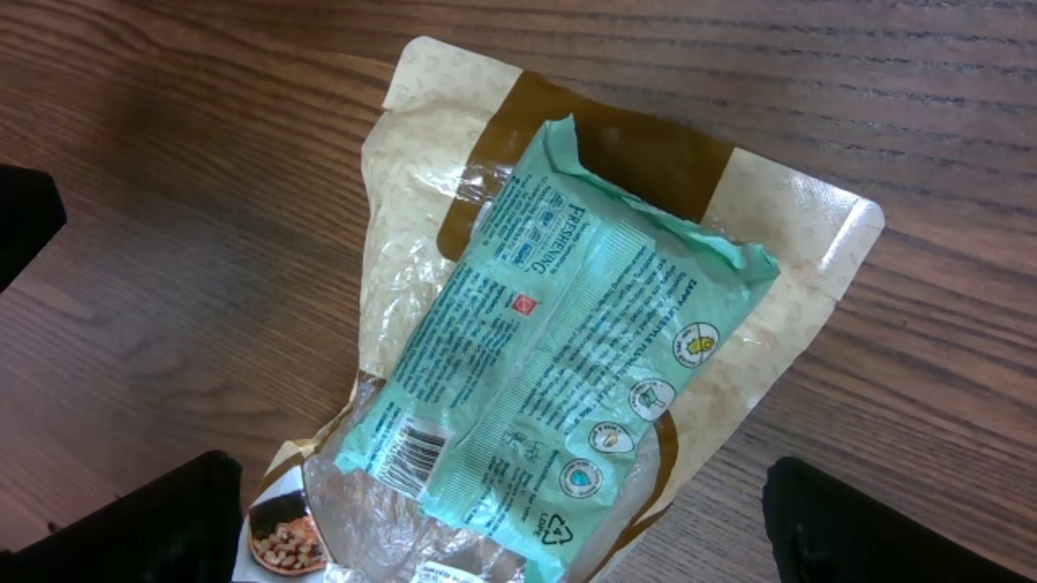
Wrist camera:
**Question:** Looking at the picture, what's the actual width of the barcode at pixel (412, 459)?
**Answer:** Roughly 1.3 cm.

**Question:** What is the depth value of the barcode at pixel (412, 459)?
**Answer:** It's about 15.1 cm away.

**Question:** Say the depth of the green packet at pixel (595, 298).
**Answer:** It's roughly 13.7 cm from the lens.

